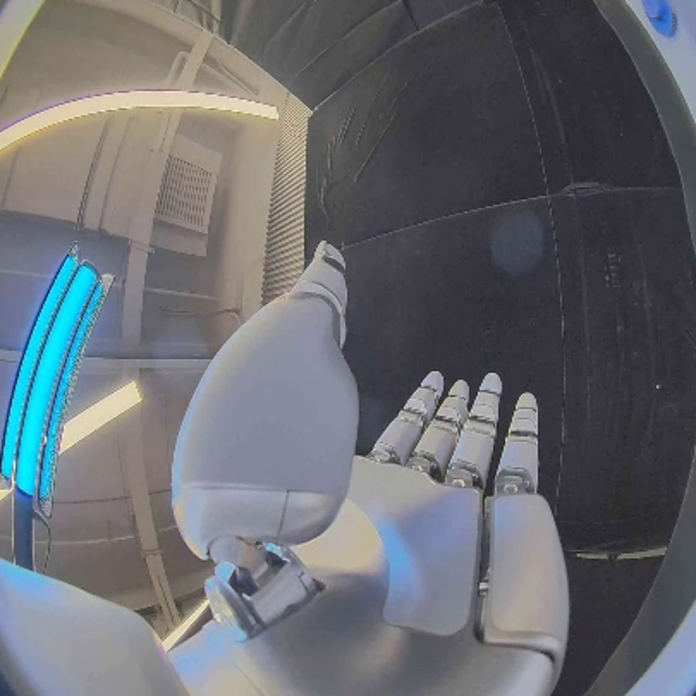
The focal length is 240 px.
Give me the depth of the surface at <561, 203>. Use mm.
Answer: Depth: 384 millimeters.
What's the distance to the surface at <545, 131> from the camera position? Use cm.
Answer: About 37.6 centimeters from the camera.
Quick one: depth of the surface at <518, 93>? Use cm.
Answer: 40.2 centimeters, roughly.
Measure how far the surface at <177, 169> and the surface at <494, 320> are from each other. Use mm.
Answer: roughly 2246 millimeters
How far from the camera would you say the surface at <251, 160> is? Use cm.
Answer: Roughly 153.5 centimeters.
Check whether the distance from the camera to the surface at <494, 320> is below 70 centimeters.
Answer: yes
